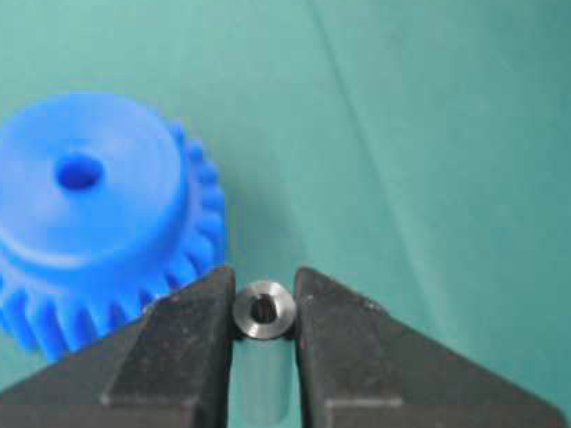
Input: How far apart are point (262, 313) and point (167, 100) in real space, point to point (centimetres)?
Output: 18.5 cm.
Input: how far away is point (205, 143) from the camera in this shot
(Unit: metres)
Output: 0.318 m.
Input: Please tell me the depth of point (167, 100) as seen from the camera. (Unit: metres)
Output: 0.328 m.
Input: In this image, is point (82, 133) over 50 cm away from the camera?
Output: No.
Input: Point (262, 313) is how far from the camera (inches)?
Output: 6.2 in.
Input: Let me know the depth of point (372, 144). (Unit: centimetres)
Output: 31.9 cm.
